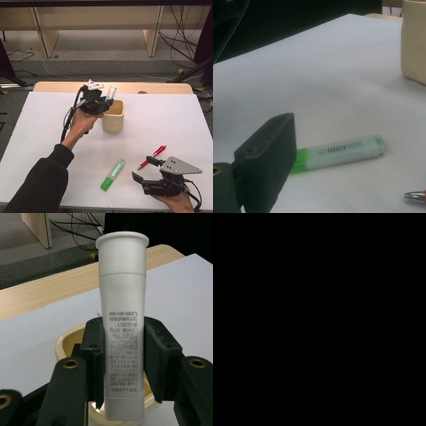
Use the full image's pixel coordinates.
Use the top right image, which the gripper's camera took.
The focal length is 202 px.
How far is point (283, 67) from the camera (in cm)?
40.6
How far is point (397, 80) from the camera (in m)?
0.317
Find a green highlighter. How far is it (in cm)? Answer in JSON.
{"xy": [339, 153], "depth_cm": 20.3}
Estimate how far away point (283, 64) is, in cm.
41.6
